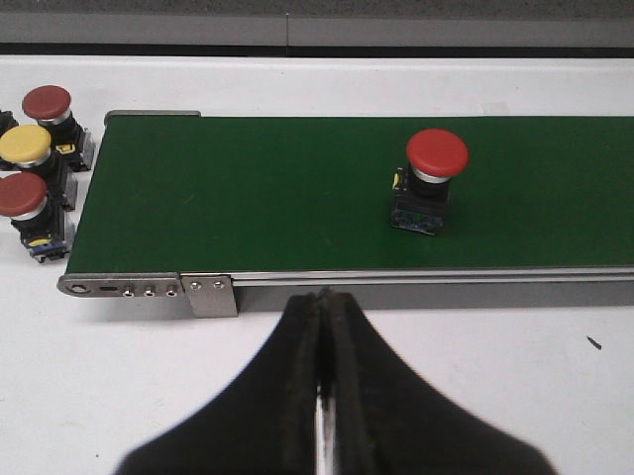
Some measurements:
With x increasing toward the image's left edge, which of the yellow button at (25, 143) or the green conveyor belt at (192, 193) has the larger x?
the yellow button

Which half of the photo should I crop off to remove the red button at (437, 152), right or left?
right

If the yellow button at (25, 143) slid into the green conveyor belt at (192, 193), which way would the green conveyor belt at (192, 193) get knocked from the camera's view, right or left?
right

